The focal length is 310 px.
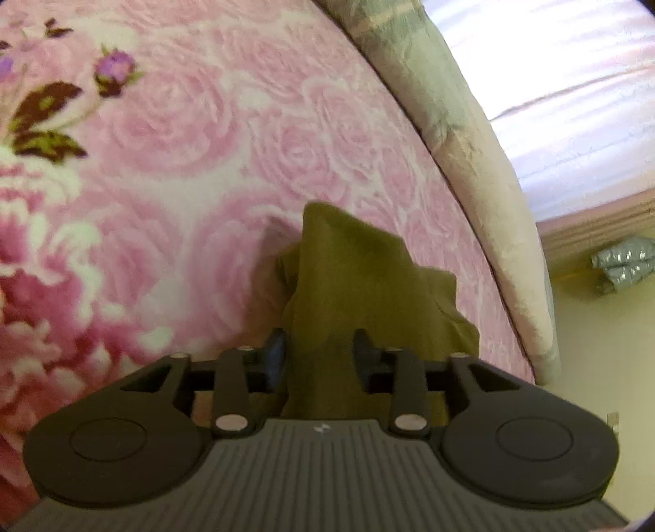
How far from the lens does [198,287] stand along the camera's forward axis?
165mm

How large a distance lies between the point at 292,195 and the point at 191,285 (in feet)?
0.383

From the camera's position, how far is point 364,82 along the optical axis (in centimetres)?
43.1

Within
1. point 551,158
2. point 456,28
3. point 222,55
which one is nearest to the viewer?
point 222,55

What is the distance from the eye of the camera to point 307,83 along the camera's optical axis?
31.0cm

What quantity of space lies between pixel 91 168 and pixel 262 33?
265 mm

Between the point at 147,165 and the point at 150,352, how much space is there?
108mm

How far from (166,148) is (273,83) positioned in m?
0.153

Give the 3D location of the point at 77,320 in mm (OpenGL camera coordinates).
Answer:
(-116, -28, -109)

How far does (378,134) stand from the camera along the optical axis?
0.407 meters

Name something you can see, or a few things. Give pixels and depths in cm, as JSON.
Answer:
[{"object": "pink rose blanket", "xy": [204, 135], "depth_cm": 19.2}]

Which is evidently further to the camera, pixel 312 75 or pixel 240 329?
pixel 312 75

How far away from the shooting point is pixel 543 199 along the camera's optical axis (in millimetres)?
1557

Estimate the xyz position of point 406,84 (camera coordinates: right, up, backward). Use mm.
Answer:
(158, 326, -475)

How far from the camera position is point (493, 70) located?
47.75 inches

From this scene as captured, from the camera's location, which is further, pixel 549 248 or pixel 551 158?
pixel 549 248

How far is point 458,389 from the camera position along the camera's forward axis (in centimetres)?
7.5

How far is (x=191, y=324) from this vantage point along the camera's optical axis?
15.6cm
